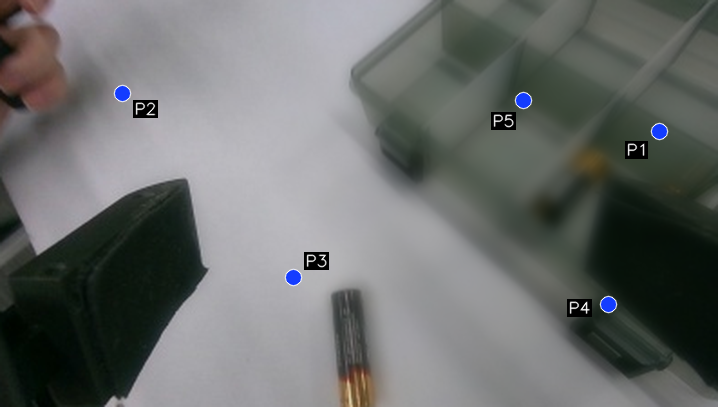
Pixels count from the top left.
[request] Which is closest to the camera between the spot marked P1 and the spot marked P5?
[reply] Looks like the spot marked P1.
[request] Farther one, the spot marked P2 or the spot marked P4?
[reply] The spot marked P2, it's more distant.
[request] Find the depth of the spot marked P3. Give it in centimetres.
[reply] About 19.5 cm.
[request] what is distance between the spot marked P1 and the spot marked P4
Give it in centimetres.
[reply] Close to 7.2 cm.
